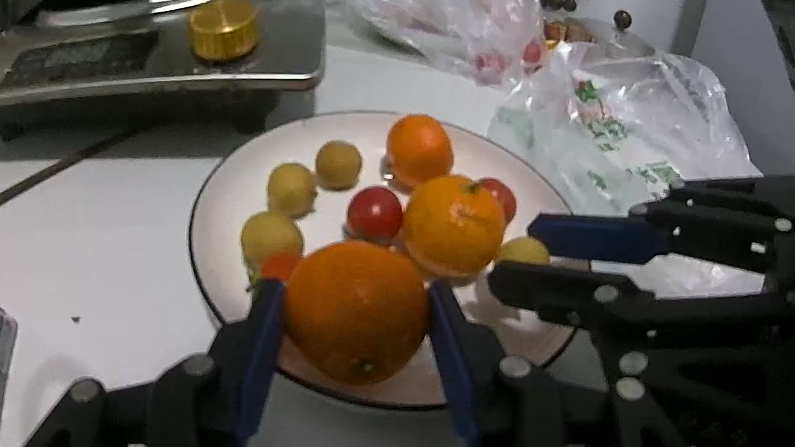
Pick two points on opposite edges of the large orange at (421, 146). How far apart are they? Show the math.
Real size ≈ 3.4 cm
Endpoints: (388, 160), (448, 136)
Size in the image = √((448 − 388)² + (160 − 136)²) = 65 px
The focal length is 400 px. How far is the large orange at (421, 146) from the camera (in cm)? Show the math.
Depth = focal length × real size / size in the image = 400 × 3.4 / 65 = 20.9 cm
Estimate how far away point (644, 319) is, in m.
0.077
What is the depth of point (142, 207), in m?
0.200
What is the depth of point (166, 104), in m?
0.225
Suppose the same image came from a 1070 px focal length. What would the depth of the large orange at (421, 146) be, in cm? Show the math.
Depth = focal length × real size / size in the image = 1070 × 3.4 / 65 = 56.0 cm
